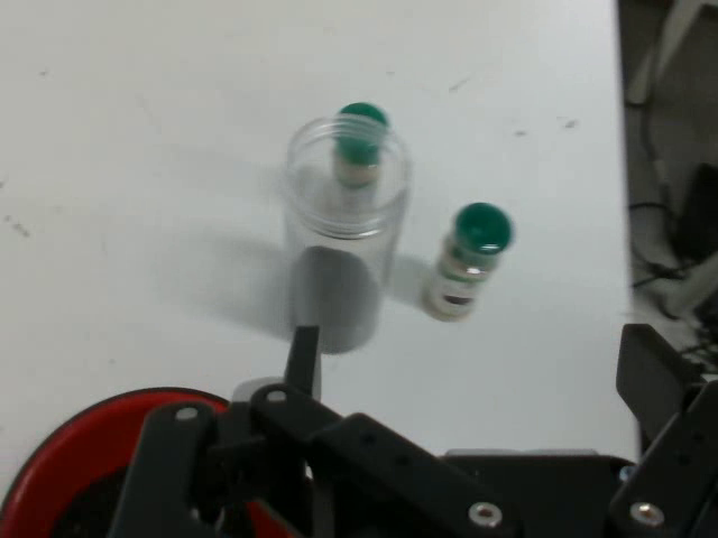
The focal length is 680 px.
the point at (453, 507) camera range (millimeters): 96
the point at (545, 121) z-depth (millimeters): 574
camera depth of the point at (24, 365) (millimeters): 444
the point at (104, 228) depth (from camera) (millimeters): 494
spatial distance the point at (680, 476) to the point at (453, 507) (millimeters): 37
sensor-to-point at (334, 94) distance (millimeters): 569
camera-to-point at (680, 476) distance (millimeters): 104
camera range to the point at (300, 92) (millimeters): 567
